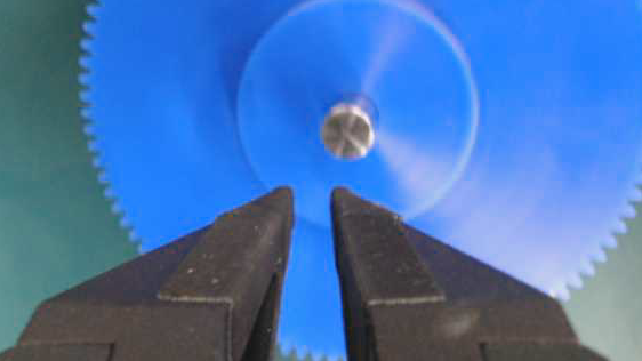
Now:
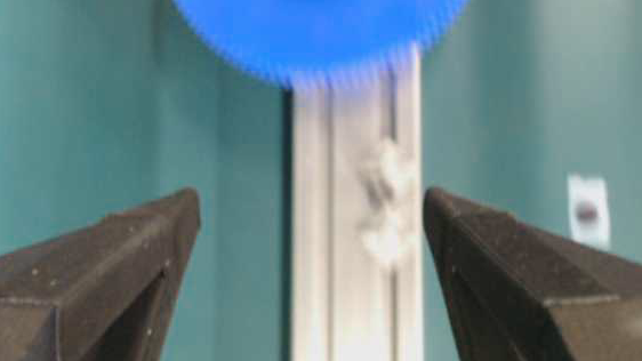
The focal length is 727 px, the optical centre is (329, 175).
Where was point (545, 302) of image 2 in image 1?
on the gripper
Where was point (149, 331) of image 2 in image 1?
on the gripper
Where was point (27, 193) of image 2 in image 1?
out of view
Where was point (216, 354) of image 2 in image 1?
out of view
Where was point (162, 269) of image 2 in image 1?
on the gripper
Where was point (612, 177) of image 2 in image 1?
out of view
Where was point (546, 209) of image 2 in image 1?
out of view
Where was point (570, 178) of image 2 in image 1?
out of view
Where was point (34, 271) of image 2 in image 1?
on the gripper
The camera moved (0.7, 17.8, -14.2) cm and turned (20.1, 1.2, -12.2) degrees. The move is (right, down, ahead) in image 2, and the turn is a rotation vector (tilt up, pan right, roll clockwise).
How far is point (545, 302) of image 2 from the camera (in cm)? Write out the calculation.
Match in image 1: it moves with the camera, so can't triangulate
Estimated depth: about 9.6 cm
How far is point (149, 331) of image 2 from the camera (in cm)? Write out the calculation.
Match in image 1: it moves with the camera, so can't triangulate
Estimated depth: about 14.2 cm
